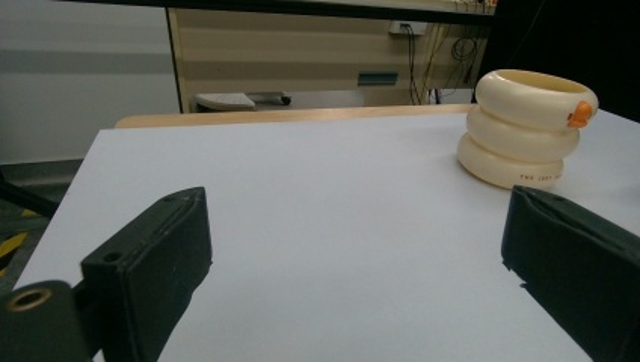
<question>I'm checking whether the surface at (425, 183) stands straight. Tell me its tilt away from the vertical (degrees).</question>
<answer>90</answer>
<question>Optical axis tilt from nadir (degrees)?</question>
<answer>59</answer>
